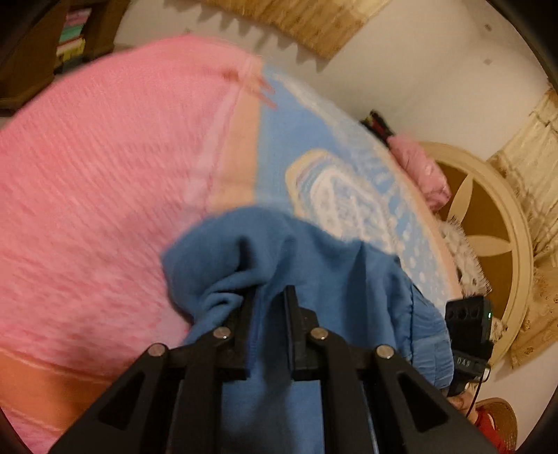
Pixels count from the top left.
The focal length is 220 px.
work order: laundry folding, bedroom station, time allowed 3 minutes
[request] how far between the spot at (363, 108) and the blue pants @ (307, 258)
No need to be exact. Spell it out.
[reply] Two hundred twenty-six centimetres.
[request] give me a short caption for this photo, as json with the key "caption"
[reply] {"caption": "black gripper fingers by a blue piece of clothing on a colorful bed"}
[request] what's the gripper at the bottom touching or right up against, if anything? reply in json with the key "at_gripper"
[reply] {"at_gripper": "blue denim-like fabric"}
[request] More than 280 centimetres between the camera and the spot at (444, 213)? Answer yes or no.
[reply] No.
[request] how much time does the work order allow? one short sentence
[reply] the work order allows 3 minutes.
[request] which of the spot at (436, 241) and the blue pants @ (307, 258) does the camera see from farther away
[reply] The spot at (436, 241).
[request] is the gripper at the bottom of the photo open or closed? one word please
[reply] open
